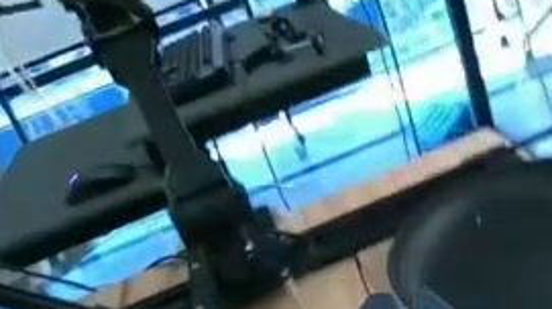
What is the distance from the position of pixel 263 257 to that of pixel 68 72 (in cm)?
279.9

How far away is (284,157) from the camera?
3.45m

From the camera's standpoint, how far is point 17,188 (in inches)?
51.29

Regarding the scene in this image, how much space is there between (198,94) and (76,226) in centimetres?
29.2

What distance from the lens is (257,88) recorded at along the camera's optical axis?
1.08 metres

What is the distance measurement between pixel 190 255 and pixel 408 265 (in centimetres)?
47.2

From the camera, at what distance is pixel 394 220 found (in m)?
0.81

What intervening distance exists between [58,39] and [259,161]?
1.13m

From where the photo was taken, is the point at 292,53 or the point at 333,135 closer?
the point at 292,53

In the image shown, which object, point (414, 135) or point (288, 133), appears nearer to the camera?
point (414, 135)

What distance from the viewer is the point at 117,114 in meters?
1.53

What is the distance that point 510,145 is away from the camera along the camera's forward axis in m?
0.86

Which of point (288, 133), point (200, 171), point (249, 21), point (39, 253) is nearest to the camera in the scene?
point (200, 171)

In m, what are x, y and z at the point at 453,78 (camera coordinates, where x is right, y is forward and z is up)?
(0.934, 3.428, 0.398)

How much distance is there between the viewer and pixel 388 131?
3.27m

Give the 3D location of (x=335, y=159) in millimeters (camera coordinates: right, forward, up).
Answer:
(296, 3224, -29)

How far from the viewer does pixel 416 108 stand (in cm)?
330.6

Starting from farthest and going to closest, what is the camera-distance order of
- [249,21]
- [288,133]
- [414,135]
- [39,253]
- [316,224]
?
[288,133], [414,135], [249,21], [39,253], [316,224]

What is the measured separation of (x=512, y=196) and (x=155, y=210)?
715mm

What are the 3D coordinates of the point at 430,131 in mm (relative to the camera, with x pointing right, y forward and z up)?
(721, 3021, 106)

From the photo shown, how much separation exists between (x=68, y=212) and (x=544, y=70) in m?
2.90

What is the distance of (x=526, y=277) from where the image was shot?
400 millimetres

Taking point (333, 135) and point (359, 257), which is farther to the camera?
point (333, 135)
